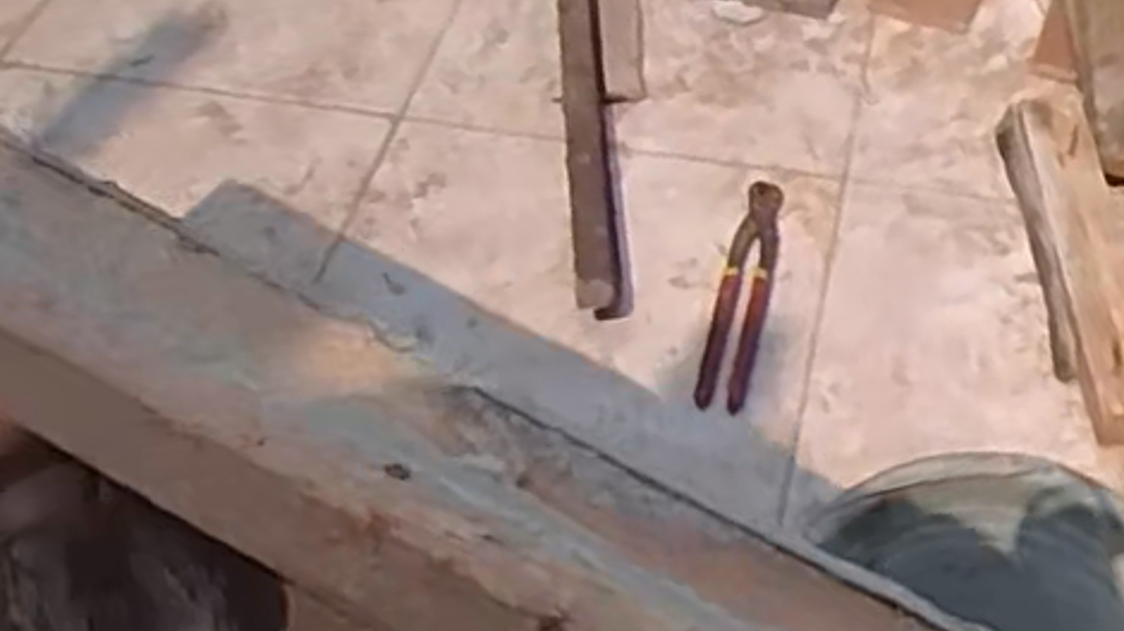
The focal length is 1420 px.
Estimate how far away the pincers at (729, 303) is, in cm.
111.5
